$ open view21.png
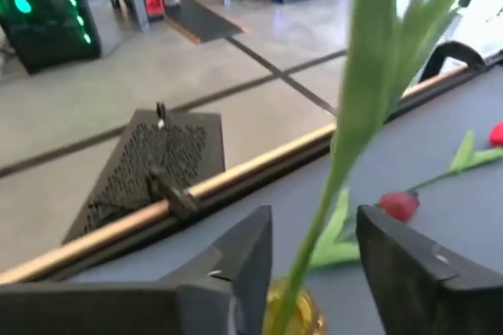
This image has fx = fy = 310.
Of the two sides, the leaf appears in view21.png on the right.
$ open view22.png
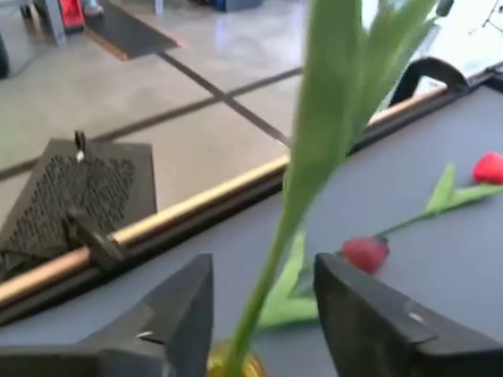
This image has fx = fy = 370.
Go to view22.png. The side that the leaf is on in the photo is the right.
